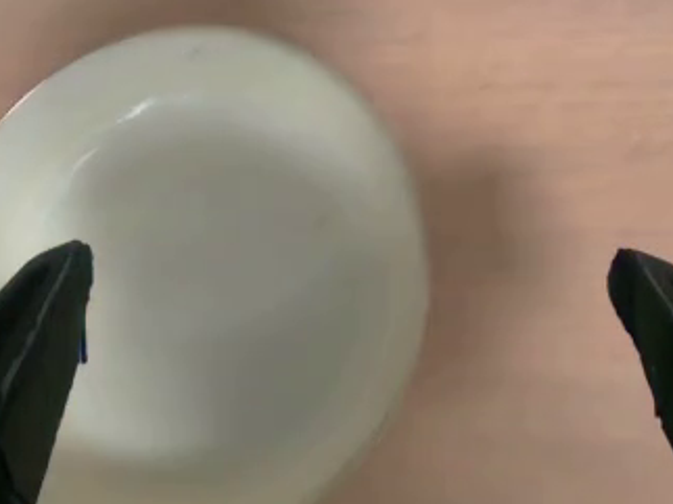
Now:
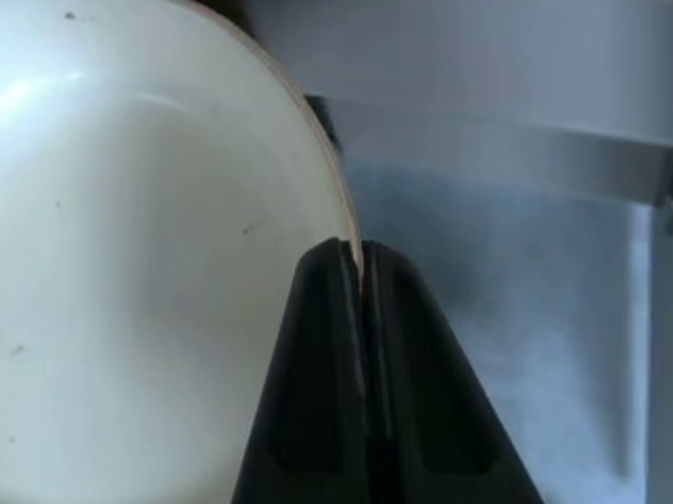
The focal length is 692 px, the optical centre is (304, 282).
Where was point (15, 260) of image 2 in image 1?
out of view
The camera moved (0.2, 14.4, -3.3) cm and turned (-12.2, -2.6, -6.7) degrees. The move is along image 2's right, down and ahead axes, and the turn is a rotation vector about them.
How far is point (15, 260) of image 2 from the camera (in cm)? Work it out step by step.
Match in image 1: out of view, so can't triangulate
Estimated depth ≈ 18.4 cm
